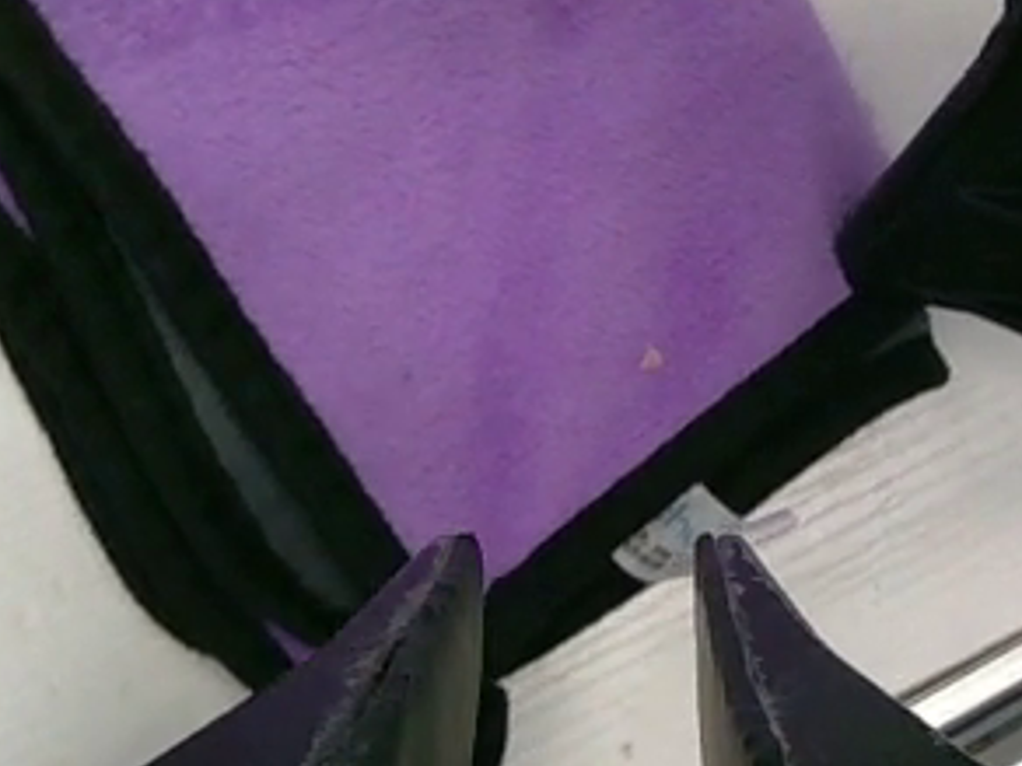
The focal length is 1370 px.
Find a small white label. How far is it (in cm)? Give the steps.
Position in the image: (656, 554)
Endpoints: (635, 575), (721, 504)
Size in pixels = sqrt((721 - 635)**2 + (575 - 504)**2) = 112 px
True size ~ 2.0 cm
Distance = focal length * true size / size in pixels = 1370 * 2.0 / 112 = 24.5 cm
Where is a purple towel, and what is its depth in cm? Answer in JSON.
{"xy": [369, 96], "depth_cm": 23.2}
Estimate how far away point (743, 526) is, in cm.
26.2
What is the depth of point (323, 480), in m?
0.23
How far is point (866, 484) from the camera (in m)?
0.27
